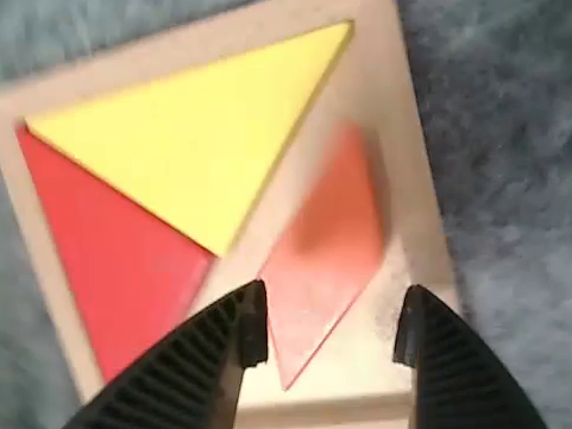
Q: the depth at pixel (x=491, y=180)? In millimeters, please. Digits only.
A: 132
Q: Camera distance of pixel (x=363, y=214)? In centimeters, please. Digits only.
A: 14
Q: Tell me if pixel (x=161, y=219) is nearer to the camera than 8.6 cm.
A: No.
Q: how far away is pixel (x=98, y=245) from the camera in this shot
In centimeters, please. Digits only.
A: 16
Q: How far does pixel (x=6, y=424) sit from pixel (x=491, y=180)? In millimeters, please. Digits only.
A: 193
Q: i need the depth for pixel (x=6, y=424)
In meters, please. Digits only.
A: 0.21
